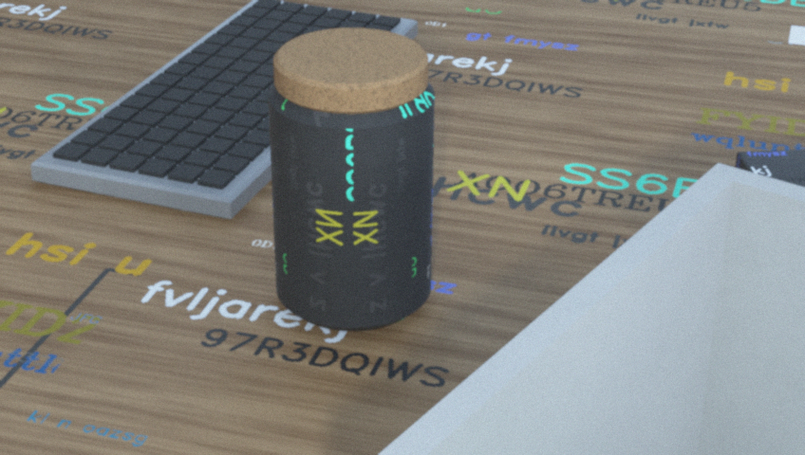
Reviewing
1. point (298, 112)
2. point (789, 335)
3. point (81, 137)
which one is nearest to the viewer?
point (789, 335)

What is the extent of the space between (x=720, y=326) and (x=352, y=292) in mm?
228

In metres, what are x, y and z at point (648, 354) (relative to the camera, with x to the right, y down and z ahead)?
(0.080, 0.041, 0.473)

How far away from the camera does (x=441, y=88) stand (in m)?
0.982

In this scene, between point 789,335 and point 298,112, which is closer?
point 789,335

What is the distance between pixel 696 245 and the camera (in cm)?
48.0

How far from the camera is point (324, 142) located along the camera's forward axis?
0.664 metres

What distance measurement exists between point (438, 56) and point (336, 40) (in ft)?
1.109

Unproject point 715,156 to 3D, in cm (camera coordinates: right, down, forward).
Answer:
(19.2, -4.3, 89.4)

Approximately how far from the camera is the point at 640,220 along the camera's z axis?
822 mm

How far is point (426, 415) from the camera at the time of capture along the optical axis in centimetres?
37.5

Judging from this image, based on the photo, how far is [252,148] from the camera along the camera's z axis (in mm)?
861

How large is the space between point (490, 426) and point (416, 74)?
0.307 meters

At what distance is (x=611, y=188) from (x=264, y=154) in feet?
0.675

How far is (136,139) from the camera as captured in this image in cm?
87.5

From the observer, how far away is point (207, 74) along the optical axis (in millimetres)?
957

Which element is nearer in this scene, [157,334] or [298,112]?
[298,112]
